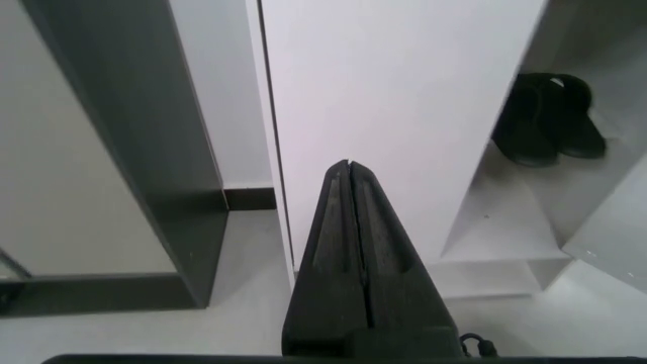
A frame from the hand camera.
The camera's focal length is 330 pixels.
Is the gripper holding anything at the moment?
No, nothing between its fingers.
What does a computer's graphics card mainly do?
It mainly produces the images that are shown on the screen.
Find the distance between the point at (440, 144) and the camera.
37.7 cm.
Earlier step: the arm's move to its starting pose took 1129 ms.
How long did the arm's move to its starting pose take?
It took 1129 ms.
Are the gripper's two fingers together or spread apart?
Together, closed.
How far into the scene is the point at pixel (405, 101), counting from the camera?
33.5 cm.
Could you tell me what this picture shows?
A black gripper points towards a plain white panel, with a pair of dark shoes or slippers on a white shelf to the right and a dark-framed pale panel to the left.
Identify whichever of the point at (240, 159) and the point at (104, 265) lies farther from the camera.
The point at (240, 159).
